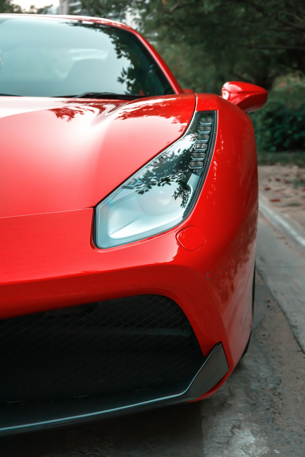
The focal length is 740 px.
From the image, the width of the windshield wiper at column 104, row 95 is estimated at 0.1 ft.
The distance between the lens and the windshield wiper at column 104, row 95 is 12.3 ft.
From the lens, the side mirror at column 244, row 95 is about 12.6 ft away.
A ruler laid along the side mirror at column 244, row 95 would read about 0.8 ft.
